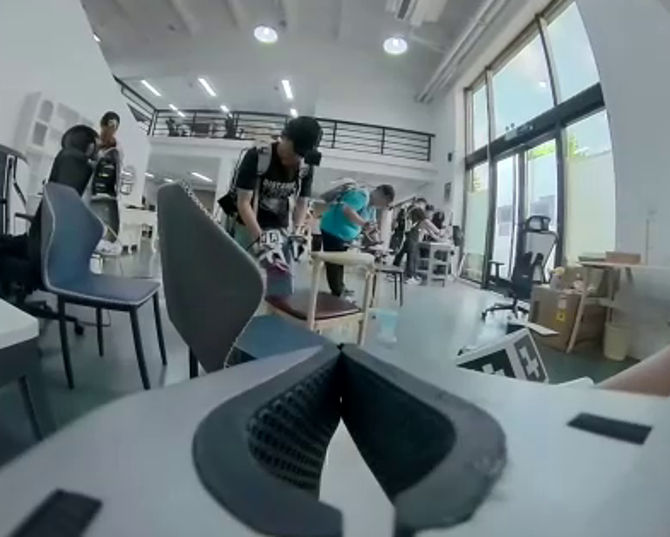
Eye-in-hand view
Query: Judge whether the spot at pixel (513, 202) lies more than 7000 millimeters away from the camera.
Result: Nope.
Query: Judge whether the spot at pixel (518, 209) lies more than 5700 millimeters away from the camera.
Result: Nope.
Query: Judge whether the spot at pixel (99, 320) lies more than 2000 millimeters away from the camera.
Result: Nope.
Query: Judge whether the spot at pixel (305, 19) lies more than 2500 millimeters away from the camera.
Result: Yep.
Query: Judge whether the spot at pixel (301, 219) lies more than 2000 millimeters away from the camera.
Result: Nope.
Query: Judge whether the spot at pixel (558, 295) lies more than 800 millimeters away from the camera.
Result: Yep.
